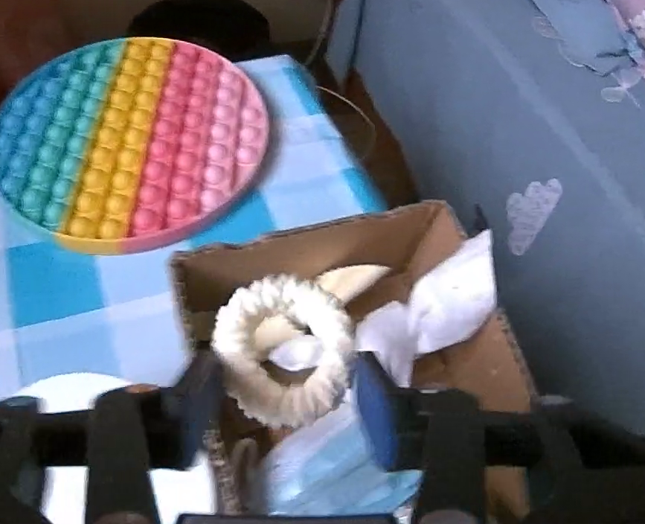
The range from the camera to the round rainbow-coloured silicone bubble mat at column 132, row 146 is 0.344m.
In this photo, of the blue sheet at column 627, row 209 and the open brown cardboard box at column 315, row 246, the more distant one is the blue sheet.
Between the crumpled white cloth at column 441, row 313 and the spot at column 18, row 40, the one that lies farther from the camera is the spot at column 18, row 40.
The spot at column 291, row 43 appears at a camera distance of 1.203m.
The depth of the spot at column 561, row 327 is 0.675m.
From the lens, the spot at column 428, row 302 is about 0.246m away.
